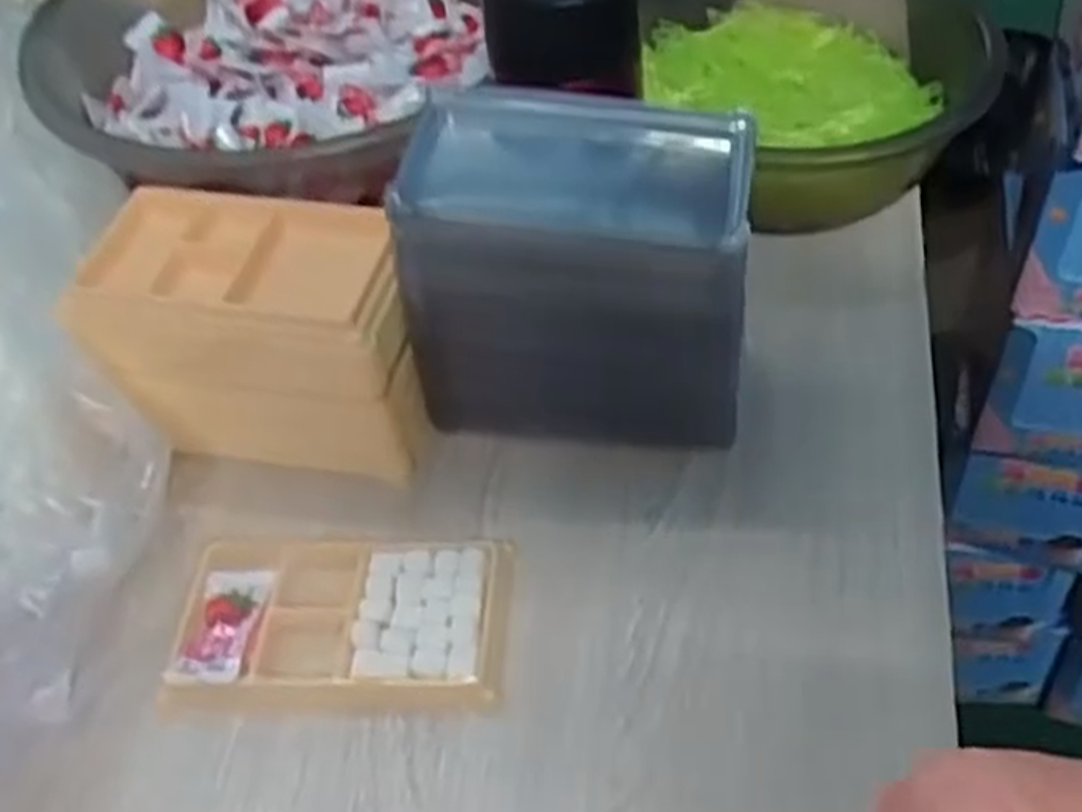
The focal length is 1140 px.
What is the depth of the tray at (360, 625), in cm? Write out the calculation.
Endpoints: (179, 622), (505, 627)
True size: about 13.4 cm
Size in pixels = sqrt((505 - 179)^2 + (627 - 622)^2) = 326 px
Depth = focal length * true size / size in pixels = 1140 * 13.4 / 326 = 46.9 cm
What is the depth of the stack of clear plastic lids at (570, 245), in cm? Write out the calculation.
Endpoints: (394, 252), (749, 252)
True size: about 15.7 cm
Size in pixels = 749 - 394 = 355 px
Depth = focal length * true size / size in pixels = 1140 * 15.7 / 355 = 50.4 cm
